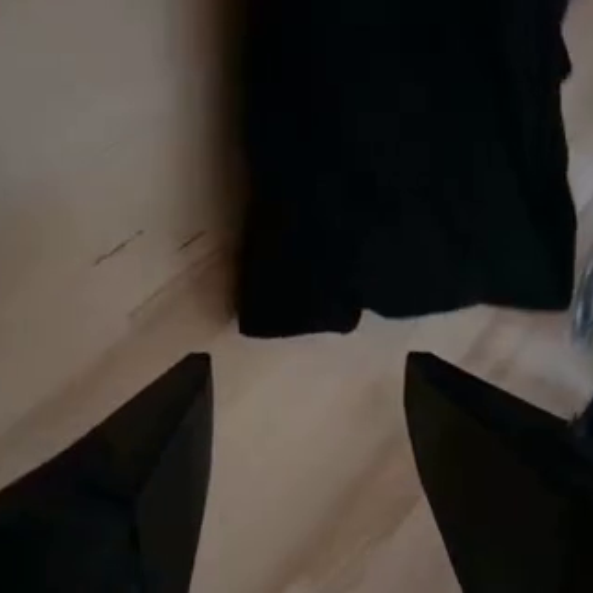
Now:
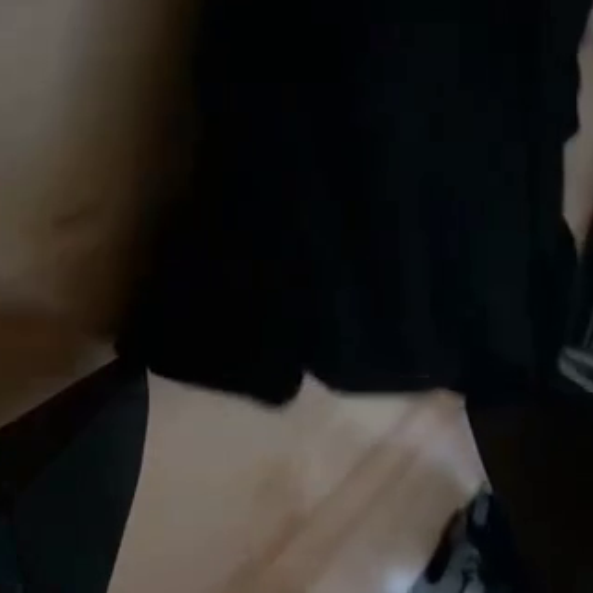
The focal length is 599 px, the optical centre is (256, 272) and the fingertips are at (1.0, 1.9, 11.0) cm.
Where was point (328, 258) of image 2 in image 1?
[353, 229]
